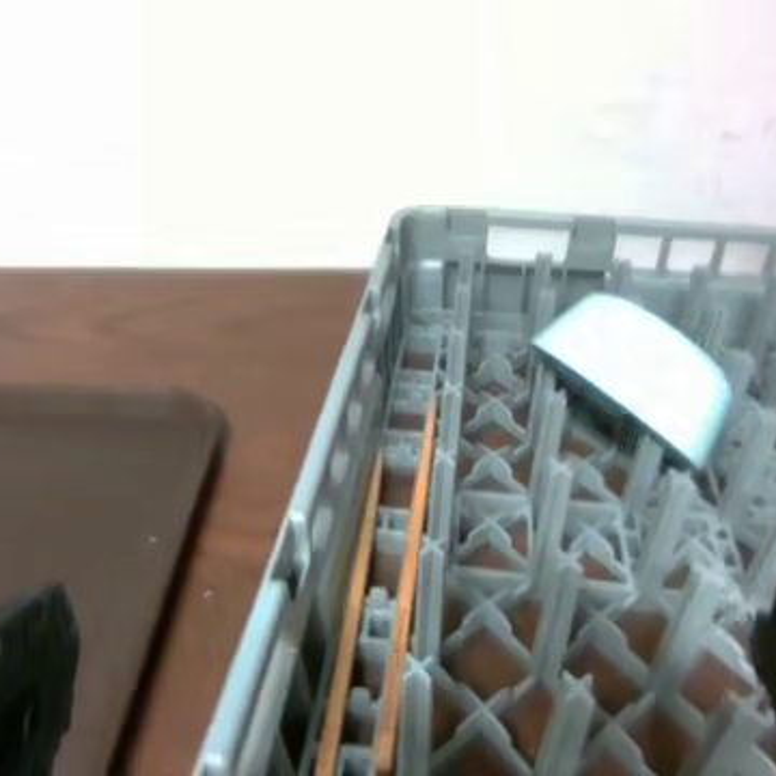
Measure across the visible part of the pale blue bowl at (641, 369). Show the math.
Physical size ≈ 10.1 cm
Edges: (559, 315), (717, 434)
Size in the image = √((717 - 559)² + (434 - 315)²) = 198 px
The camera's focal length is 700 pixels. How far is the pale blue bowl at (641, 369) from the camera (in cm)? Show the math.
Distance = focal length × physical size / size in the image = 700 × 10.1 / 198 = 35.7 cm
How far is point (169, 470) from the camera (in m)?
0.43
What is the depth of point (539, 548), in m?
0.34
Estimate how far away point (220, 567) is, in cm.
37.7
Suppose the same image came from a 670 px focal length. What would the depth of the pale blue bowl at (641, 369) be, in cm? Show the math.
Distance = focal length × physical size / size in the image = 670 × 10.1 / 198 = 34.2 cm
